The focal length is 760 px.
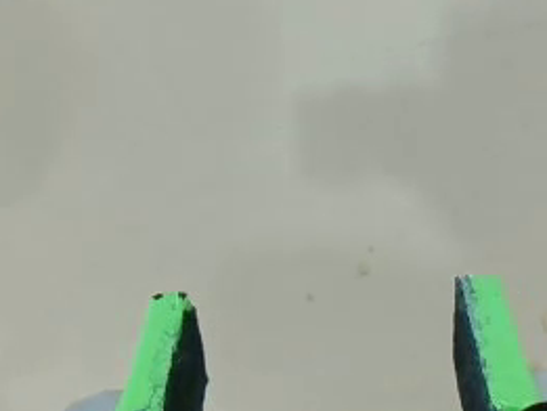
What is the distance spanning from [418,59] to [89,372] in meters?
0.213

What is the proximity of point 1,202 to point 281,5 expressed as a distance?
0.161 m

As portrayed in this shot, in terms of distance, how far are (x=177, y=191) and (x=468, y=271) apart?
0.122m

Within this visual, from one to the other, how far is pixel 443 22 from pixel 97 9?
0.137 meters

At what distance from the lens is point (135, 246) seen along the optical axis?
32.5cm

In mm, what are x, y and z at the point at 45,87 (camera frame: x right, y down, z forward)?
(-98, -50, 313)

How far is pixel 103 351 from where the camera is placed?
34.9 cm

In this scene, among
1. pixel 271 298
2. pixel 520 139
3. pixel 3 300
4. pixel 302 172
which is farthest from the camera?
pixel 3 300

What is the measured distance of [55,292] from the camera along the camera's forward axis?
345mm

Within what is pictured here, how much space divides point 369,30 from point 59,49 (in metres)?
0.130

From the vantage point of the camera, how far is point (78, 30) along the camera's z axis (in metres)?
0.301

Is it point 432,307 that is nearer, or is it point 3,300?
point 432,307

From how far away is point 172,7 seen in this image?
0.943 ft

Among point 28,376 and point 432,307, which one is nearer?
point 432,307

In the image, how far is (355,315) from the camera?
30.9 centimetres

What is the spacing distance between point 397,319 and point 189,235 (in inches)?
3.64

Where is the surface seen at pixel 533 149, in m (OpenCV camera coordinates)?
(0.096, -0.020, 0.269)

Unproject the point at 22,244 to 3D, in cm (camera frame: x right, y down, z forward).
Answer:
(-11.7, 1.9, 34.2)

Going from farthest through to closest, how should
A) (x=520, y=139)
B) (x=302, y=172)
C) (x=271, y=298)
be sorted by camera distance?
1. (x=271, y=298)
2. (x=302, y=172)
3. (x=520, y=139)

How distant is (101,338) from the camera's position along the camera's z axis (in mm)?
347

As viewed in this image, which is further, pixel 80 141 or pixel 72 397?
pixel 72 397

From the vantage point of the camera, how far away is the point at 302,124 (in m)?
0.289

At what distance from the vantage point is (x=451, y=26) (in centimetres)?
26.3
